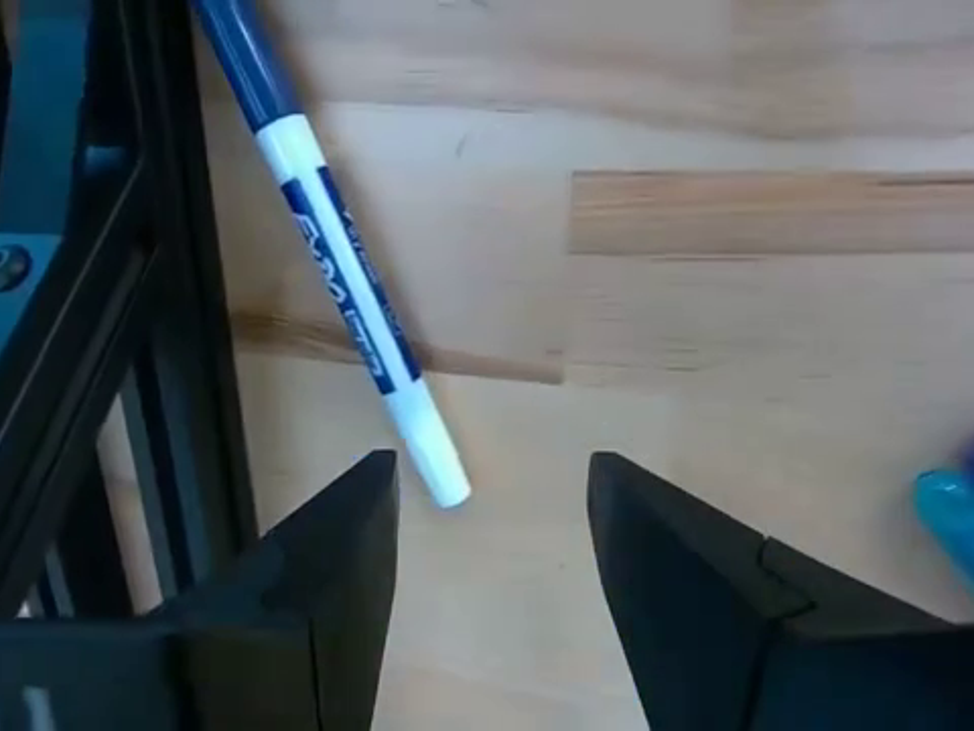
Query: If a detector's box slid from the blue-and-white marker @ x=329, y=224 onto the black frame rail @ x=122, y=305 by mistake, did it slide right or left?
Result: Left.
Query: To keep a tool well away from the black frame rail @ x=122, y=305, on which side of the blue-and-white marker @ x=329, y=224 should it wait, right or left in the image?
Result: Right.
